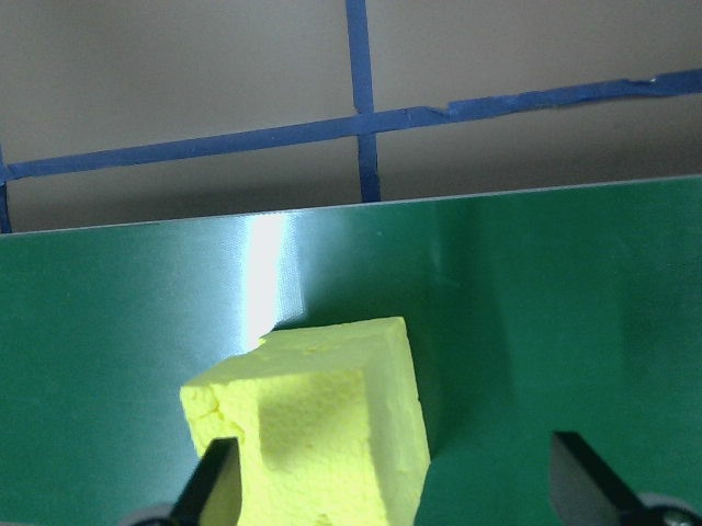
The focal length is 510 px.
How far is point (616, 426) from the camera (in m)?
0.183
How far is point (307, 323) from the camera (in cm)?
20.8
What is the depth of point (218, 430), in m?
0.162
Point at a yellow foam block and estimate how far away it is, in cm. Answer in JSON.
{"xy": [320, 408], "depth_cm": 15.1}
